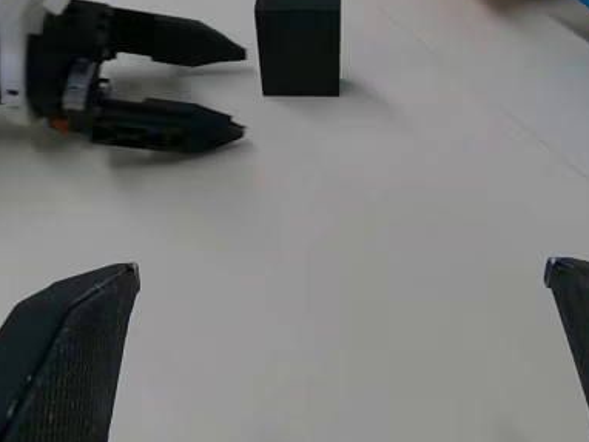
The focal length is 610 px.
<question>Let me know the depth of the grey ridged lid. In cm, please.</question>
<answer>grey ridged lid not visible</answer>
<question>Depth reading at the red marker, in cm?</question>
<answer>not visible</answer>
